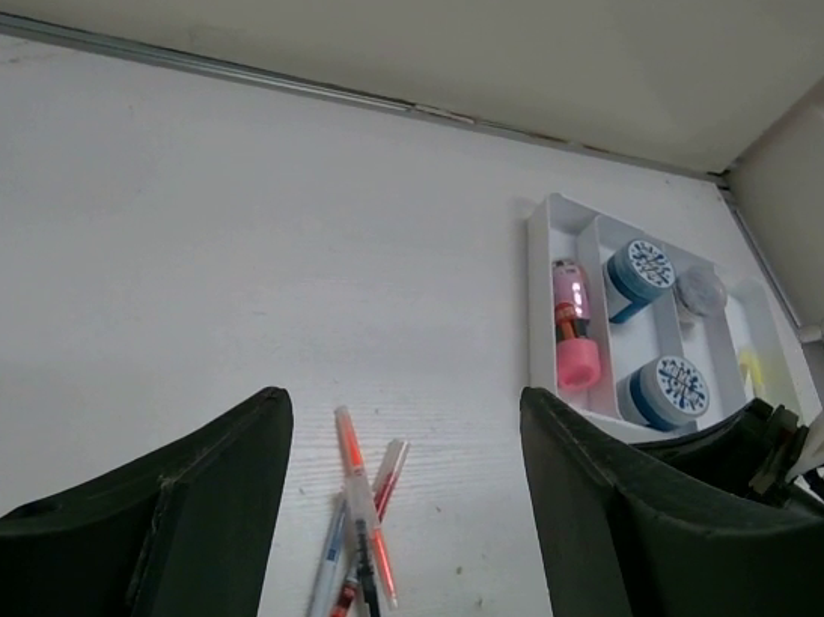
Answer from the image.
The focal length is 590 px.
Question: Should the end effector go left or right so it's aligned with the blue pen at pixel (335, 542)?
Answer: left

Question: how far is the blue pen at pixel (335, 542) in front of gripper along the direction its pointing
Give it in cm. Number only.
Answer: 6.0

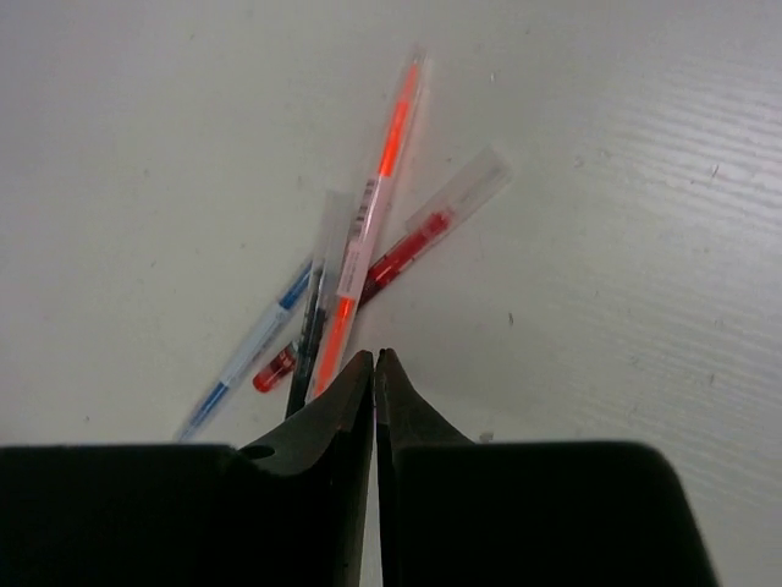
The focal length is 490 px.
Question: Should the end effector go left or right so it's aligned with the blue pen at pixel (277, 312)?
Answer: left

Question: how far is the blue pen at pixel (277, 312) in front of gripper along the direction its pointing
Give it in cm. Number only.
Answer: 4.8

